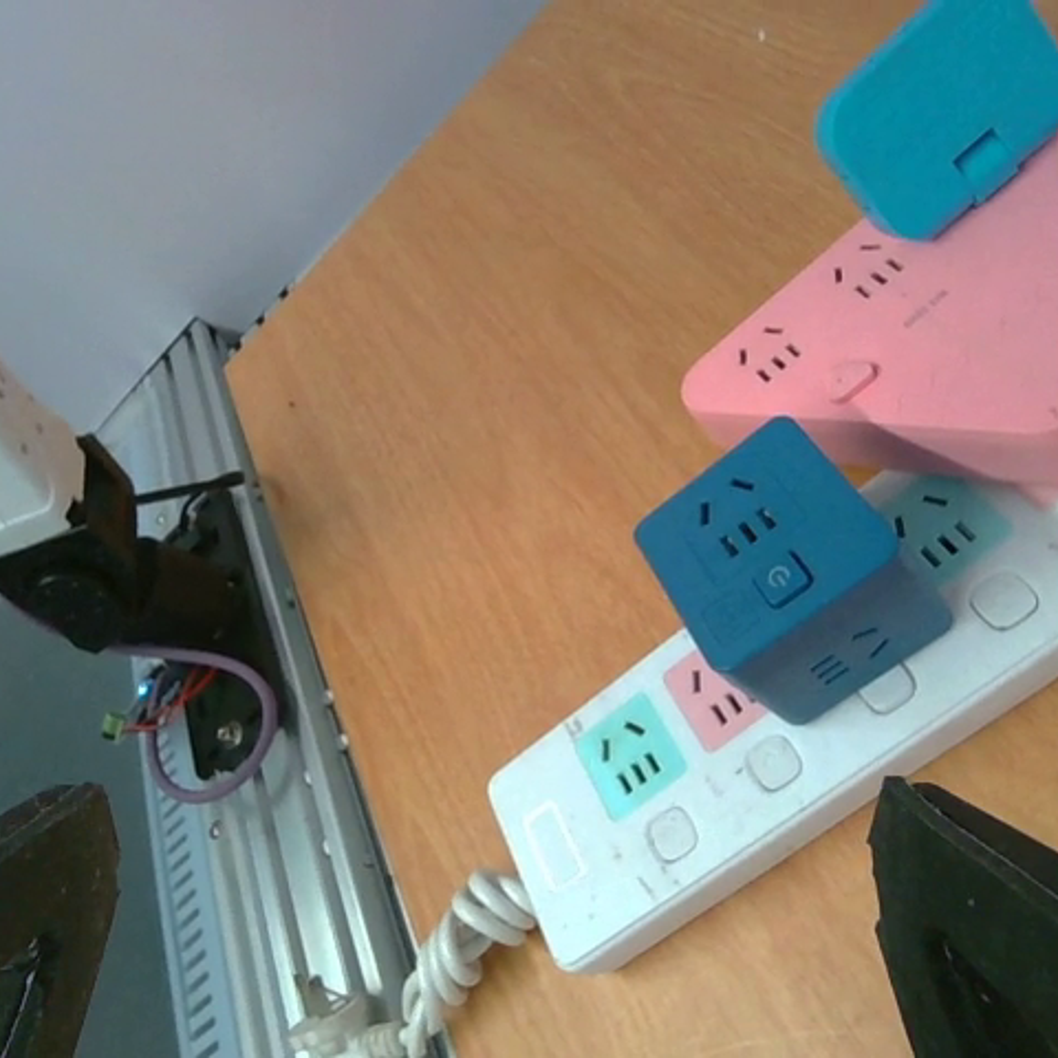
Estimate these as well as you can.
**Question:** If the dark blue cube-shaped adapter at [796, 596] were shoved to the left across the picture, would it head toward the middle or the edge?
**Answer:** The middle.

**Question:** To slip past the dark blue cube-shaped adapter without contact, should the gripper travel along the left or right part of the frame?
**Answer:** Left.

